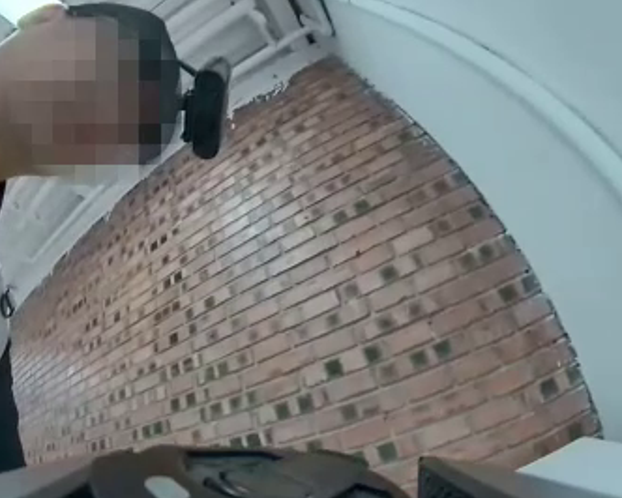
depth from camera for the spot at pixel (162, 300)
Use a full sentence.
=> Measured from the camera, the spot at pixel (162, 300) is 99.7 centimeters away.
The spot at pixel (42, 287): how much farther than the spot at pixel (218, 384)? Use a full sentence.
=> Subtracting the depth of the spot at pixel (218, 384) from that of the spot at pixel (42, 287) gives 79.0 centimeters.
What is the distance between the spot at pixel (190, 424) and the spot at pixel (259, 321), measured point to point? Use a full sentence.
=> The spot at pixel (190, 424) and the spot at pixel (259, 321) are 40.9 centimeters apart.
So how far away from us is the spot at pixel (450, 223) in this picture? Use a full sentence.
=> Relative to the camera, the spot at pixel (450, 223) sits at a depth of 76.5 centimeters.
